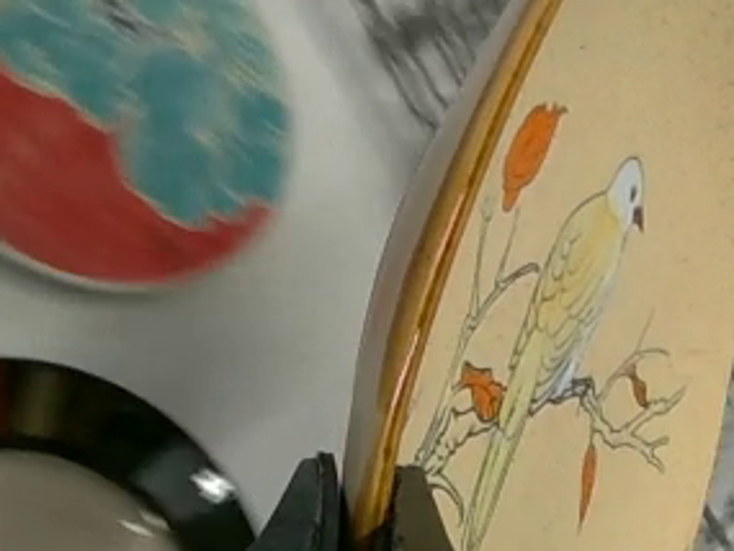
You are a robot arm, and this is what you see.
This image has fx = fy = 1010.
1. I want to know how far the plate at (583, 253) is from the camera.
209 millimetres
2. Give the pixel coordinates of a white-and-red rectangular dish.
no white-and-red rectangular dish visible
